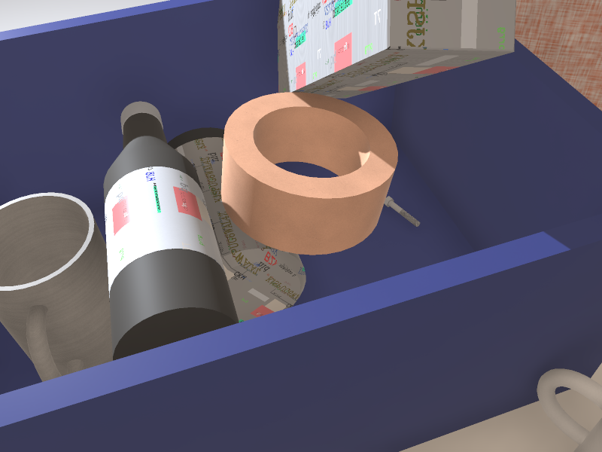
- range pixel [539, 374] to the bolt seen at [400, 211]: 18.6 cm
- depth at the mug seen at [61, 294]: 32.2 cm
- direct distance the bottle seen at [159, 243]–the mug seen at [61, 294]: 8.9 cm
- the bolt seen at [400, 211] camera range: 47.9 cm
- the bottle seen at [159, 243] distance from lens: 27.5 cm
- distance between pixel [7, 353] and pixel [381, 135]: 30.9 cm
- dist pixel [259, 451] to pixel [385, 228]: 24.1 cm
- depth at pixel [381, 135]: 37.3 cm
